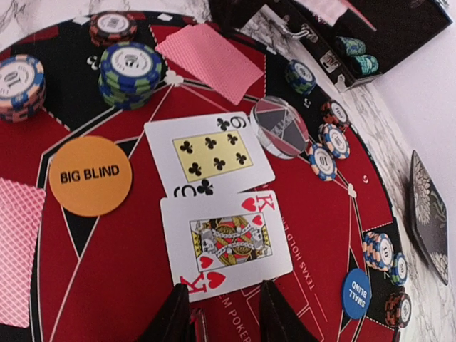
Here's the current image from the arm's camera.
Before grasping the orange disc at pixel x=90, y=169, what lateral and vertical alignment move is needed? Answer in a sentence.
=> Lining the jaws up with the orange disc at pixel x=90, y=169 requires a translation of 0.075 m left and 0.033 m up.
The blue disc at pixel x=357, y=295 sideways from the fingers: how far? Answer in a sentence.
=> With respect to the gripper tips, the lateral displacement of the blue disc at pixel x=357, y=295 is 0.123 m right.
Where does the blue disc at pixel x=357, y=295 lie vertically with respect to the gripper's line of approach, according to the wrist camera? Answer in a sentence.
=> In the tool frame, the up-or-down offset from the tool line to the blue disc at pixel x=357, y=295 is 0.096 m down.
Where along the depth axis is the orange disc at pixel x=90, y=169, counting from the camera? Answer in a sentence.
=> Measured from the camera, the orange disc at pixel x=90, y=169 is 0.125 m away.
Estimate how much forward motion is left before the fingertips draw level with the blue disc at pixel x=357, y=295. Answer in a sentence.
=> Looking down the gripper's axis, the fingertips are behind the blue disc at pixel x=357, y=295 by 0.051 m.
